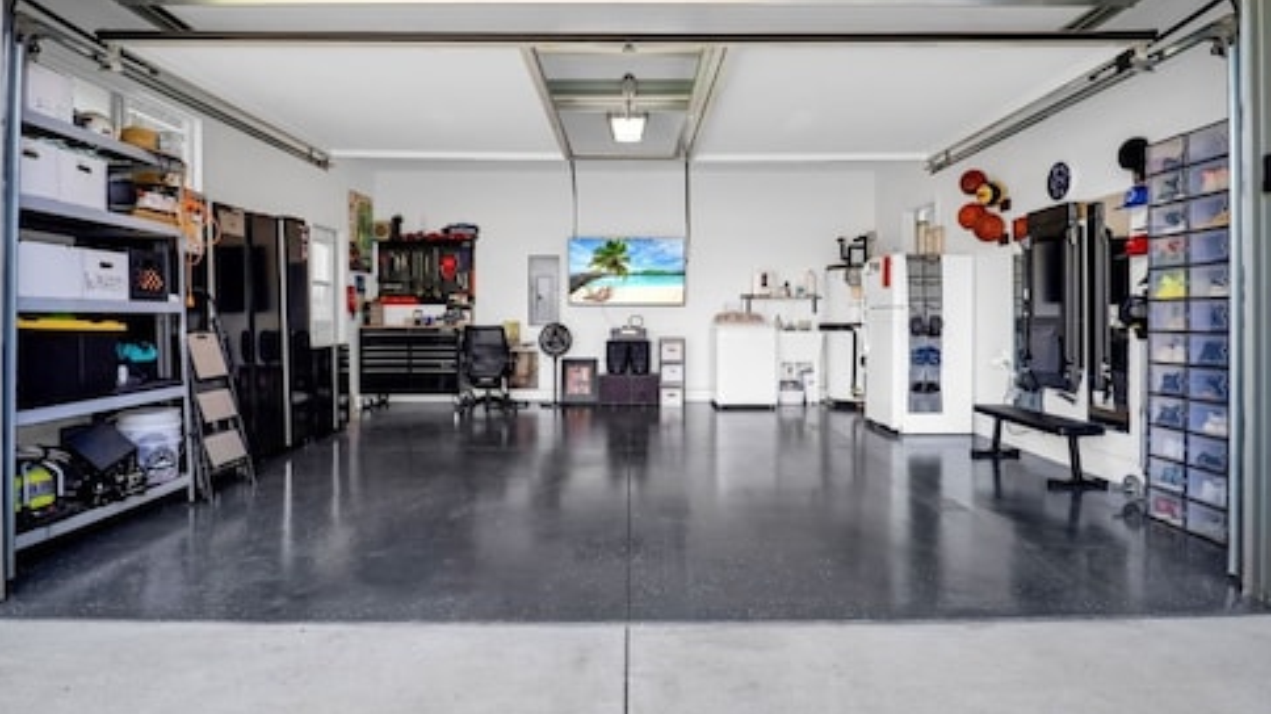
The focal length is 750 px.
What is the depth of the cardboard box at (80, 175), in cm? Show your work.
Opposite edges: (83, 152), (84, 206)
Physical size ≈ 27.2 cm
Size in pixels = sqrt((84 - 83)^2 + (206 - 152)^2) = 54 px
Depth = focal length * physical size / size in pixels = 750 * 27.2 / 54 = 377.8 cm
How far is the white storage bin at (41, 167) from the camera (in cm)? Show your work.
Opposite edges: (38, 139), (39, 196)
Physical size ≈ 26.1 cm
Size in pixels = sqrt((39 - 38)^2 + (196 - 139)^2) = 57 px
Depth = focal length * physical size / size in pixels = 750 * 26.1 / 57 = 343.4 cm
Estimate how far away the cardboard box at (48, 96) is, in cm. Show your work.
Opposite edges: (27, 62), (70, 123)
Physical size ≈ 34.2 cm
Size in pixels = sqrt((70 - 27)^2 + (123 - 62)^2) = 75 px
Depth = focal length * physical size / size in pixels = 750 * 34.2 / 75 = 342.0 cm
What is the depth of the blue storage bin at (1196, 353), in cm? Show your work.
Opposite edges: (1155, 348), (1229, 354)
Physical size ≈ 38.1 cm
Size in pixels = sqrt((1229 - 1155)^2 + (354 - 348)^2) = 74 px
Depth = focal length * physical size / size in pixels = 750 * 38.1 / 74 = 386.1 cm
